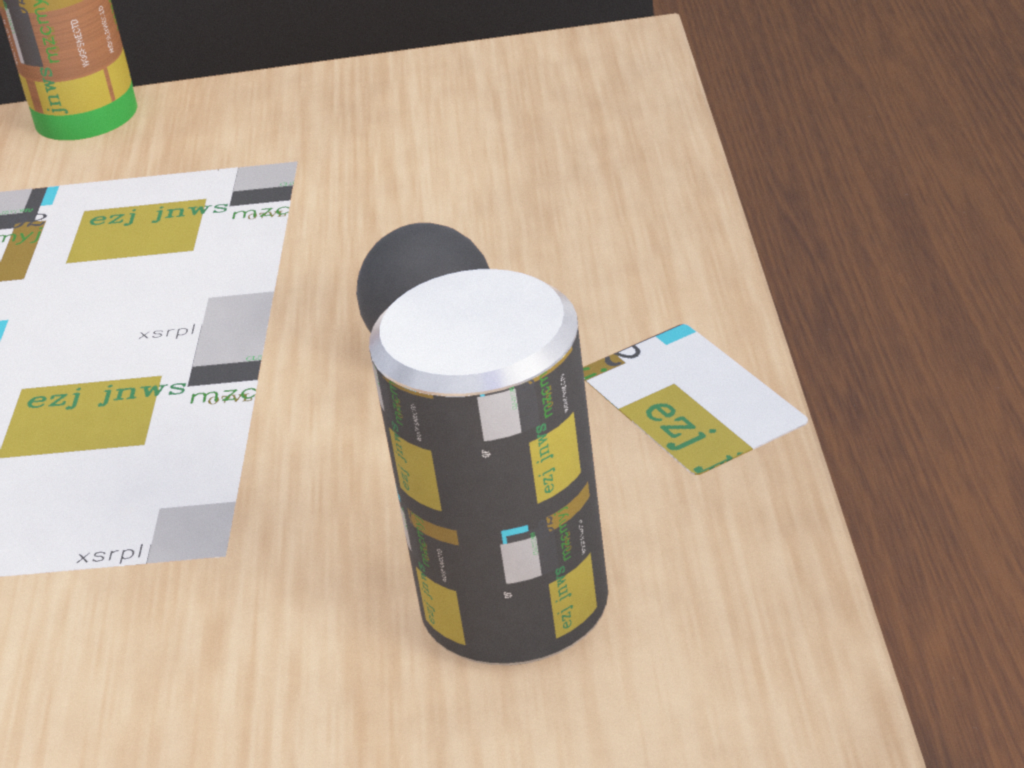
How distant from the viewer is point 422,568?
0.628 meters

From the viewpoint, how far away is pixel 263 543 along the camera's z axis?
70.8cm

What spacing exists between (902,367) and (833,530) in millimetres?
1351

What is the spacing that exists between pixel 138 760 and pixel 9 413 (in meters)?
0.222

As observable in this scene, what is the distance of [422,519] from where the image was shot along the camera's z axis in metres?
0.610

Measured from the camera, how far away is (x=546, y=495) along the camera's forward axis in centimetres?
59.9

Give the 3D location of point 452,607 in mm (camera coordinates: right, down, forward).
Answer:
(-20, 74, 627)

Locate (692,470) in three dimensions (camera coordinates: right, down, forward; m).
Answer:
(0.068, 0.033, 0.713)

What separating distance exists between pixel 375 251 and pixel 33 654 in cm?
21.2

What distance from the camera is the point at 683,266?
0.828 meters

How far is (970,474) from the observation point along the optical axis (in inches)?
72.53

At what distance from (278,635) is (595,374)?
18.0 cm

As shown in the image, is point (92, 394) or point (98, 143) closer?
point (92, 394)

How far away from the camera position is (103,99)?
98.4 cm

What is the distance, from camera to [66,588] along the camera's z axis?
0.700m

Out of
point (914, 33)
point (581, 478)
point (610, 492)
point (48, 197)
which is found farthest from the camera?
point (914, 33)

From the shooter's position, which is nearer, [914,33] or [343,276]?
[343,276]
